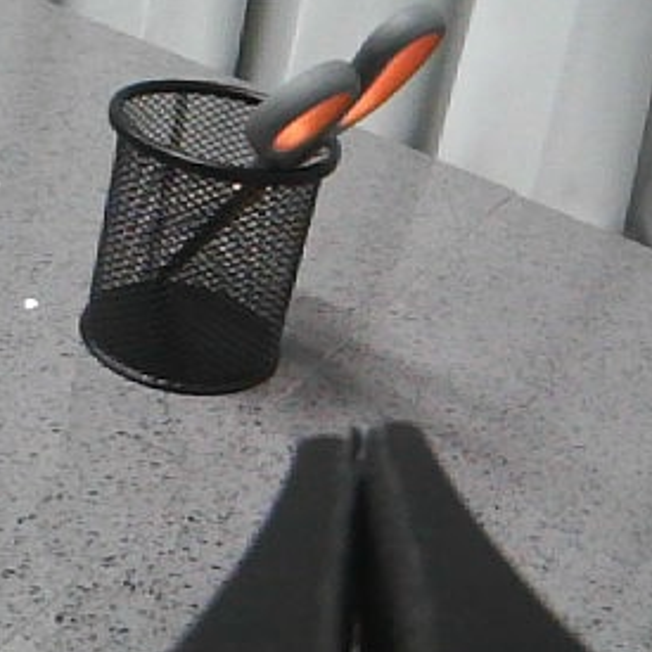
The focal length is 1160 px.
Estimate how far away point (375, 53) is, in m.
0.381
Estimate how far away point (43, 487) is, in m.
0.376
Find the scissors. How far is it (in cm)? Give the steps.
Location: (333, 96)
Edge pixels: (252, 148), (443, 19)
Size in the image = √((443 - 252)² + (148 - 19)²) = 230 px
True size ≈ 7.6 cm
Depth = focal length × true size / size in the image = 1160 × 7.6 / 230 = 38.3 cm
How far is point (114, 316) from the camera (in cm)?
43.7
